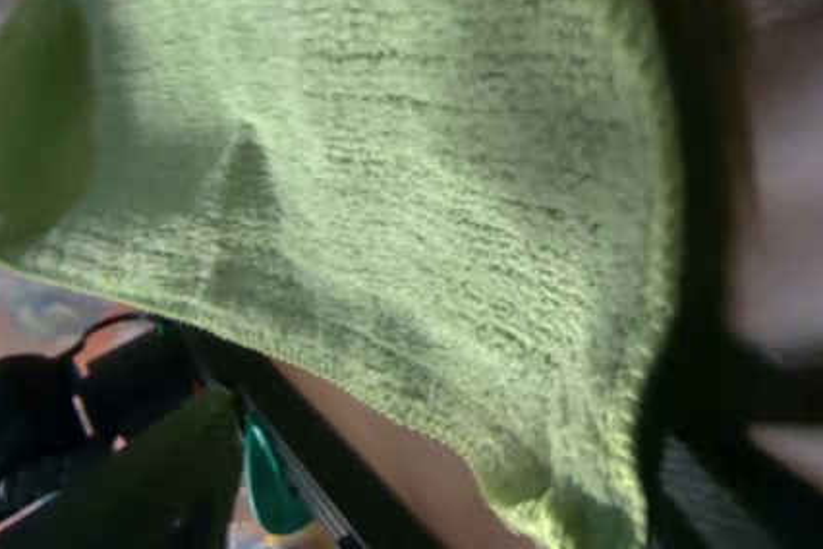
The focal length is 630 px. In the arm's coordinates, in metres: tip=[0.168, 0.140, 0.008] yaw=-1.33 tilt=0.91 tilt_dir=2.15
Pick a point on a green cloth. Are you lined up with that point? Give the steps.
Green cloth: pixel (304, 126)
Spot straight below the gripper: (537, 341)
Gap right in the picture ≈ -0.072 m
Gap up in the picture ≈ 0.007 m
Picture right, in the arm's axes = (cos(yaw), sin(yaw)) = (cos(-1.33), sin(-1.33)) = (0.238, -0.971)
Picture up, in the arm's axes = (-sin(yaw), cos(yaw)) = (0.971, 0.238)
Move = gap right × picture right + gap up × picture up = -0.072 × (0.238, -0.971) + 0.007 × (0.971, 0.238) = (-0.010, 0.072) m
New position = tip + move = (0.168, 0.140) + (-0.010, 0.072) = (0.158, 0.212) m
Length of the move = √((-0.010)² + 0.072²) = 0.073 m
Lined up (within 0.02 m)? 0.073 ≥ 0.02, so no
